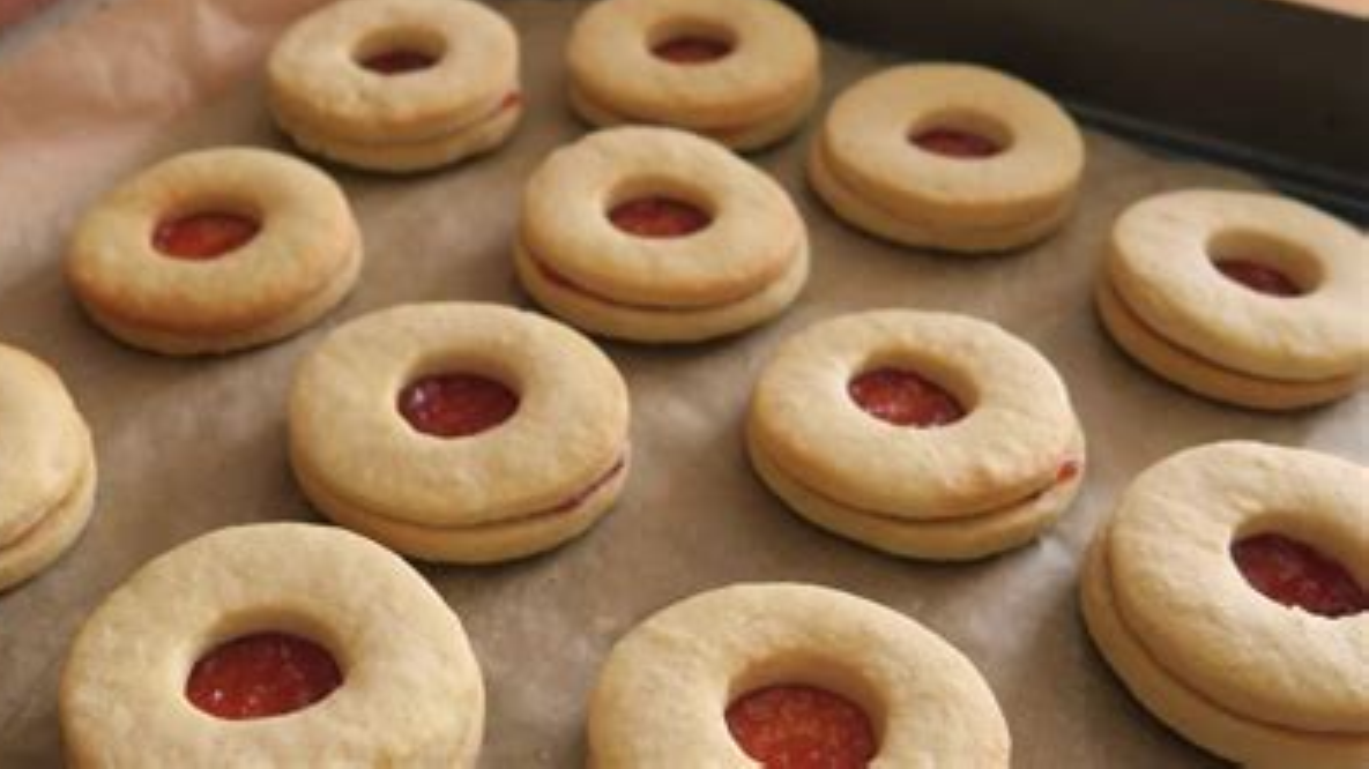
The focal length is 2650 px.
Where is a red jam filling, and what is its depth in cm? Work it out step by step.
Pixel: (261, 677)
Edge pixels: (188, 687), (341, 670)
Span in pixels = √((341 - 188)² + (687 - 670)²) = 154 px
Physical span ≈ 2.4 cm
Depth = focal length × physical span / span in pixels = 2650 × 2.4 / 154 = 41.3 cm
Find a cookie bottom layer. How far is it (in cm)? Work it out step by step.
Pixel: (473, 535)
Edge pixels: (320, 510), (618, 497)
Span in pixels = √((618 - 320)² + (510 - 497)²) = 298 px
Physical span ≈ 5.0 cm
Depth = focal length × physical span / span in pixels = 2650 × 5.0 / 298 = 44.5 cm
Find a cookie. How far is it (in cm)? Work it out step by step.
Pixel: (459, 431)
Edge pixels: (289, 413), (625, 445)
Span in pixels = √((625 - 289)² + (445 - 413)²) = 338 px
Physical span ≈ 5.8 cm
Depth = focal length × physical span / span in pixels = 2650 × 5.8 / 338 = 45.5 cm
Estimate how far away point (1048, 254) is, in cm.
52.3
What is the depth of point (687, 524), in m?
0.459
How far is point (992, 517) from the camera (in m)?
0.450
